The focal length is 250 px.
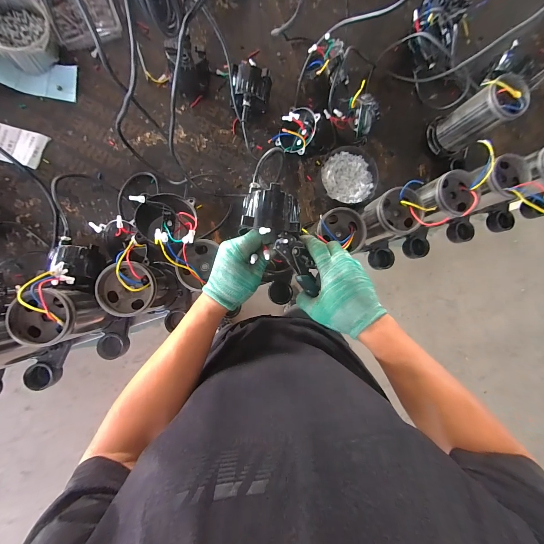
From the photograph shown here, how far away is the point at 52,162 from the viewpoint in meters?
0.57

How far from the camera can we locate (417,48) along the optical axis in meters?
0.64

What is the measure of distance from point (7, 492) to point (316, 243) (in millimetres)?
1921

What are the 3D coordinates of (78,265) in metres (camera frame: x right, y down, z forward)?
(-0.360, -0.012, 0.470)

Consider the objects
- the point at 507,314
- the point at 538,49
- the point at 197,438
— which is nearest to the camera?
the point at 197,438

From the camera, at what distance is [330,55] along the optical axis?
1.945 ft

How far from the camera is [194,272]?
43.6 centimetres

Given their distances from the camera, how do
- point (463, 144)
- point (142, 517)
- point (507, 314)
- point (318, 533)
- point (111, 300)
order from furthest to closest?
point (507, 314)
point (463, 144)
point (111, 300)
point (142, 517)
point (318, 533)

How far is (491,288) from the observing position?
59.89 inches

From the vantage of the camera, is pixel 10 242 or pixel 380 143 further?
pixel 380 143

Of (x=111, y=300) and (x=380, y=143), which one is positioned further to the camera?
(x=380, y=143)

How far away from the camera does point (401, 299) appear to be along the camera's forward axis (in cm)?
152.9

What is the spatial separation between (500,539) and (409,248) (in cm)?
57.4

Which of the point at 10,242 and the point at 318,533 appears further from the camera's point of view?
the point at 10,242

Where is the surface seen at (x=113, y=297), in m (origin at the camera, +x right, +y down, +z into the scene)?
(-0.266, 0.043, 0.424)

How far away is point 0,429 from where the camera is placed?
46.91 inches

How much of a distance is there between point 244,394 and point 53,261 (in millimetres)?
432

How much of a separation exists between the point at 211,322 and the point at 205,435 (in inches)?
6.08

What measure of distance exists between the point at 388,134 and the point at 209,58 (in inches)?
19.45

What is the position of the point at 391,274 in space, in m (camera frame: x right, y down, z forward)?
(0.708, 0.012, 1.503)

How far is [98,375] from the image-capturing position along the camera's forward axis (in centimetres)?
130.2

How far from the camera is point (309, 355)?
360mm

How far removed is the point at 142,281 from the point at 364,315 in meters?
0.36
